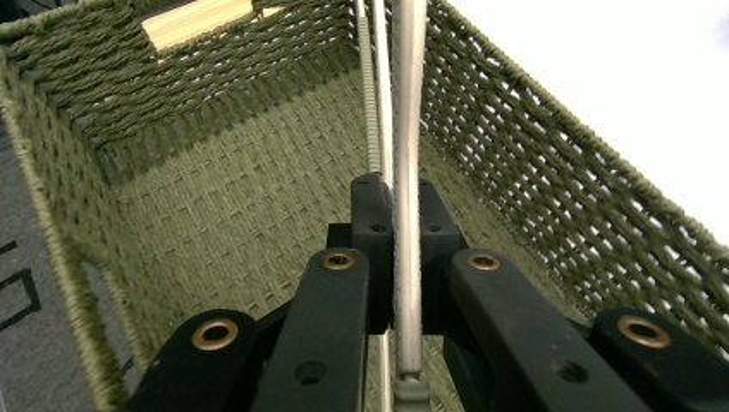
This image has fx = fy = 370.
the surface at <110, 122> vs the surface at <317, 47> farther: the surface at <317, 47>
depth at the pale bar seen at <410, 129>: 0.075 meters
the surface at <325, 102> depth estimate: 0.341 meters
